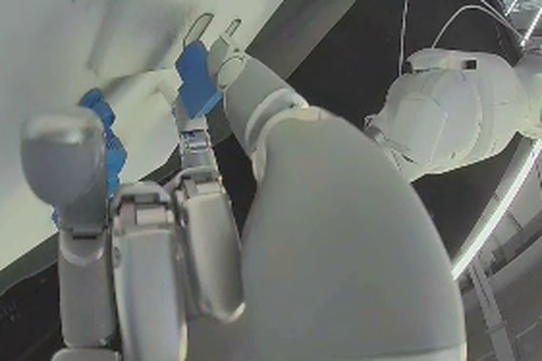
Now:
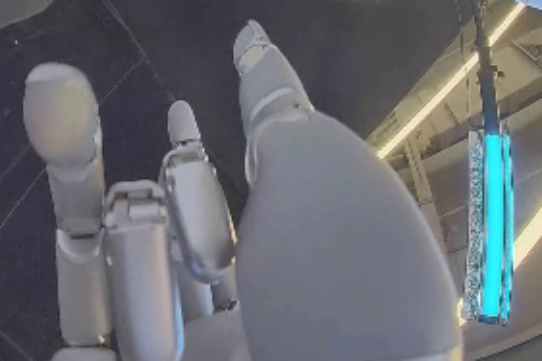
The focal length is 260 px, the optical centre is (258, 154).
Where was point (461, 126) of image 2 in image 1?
[526, 232]
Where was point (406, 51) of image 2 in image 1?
[468, 184]
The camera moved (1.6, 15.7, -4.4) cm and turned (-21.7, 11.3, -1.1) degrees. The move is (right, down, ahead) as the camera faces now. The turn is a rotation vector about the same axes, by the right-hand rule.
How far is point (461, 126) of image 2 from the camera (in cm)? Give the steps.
In image 1: (526, 232)
Lens distortion: too large to triangulate
Depth ≈ 274.4 cm
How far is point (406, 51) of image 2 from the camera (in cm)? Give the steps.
In image 1: (468, 184)
Lens distortion: too large to triangulate
Depth ≈ 122.0 cm
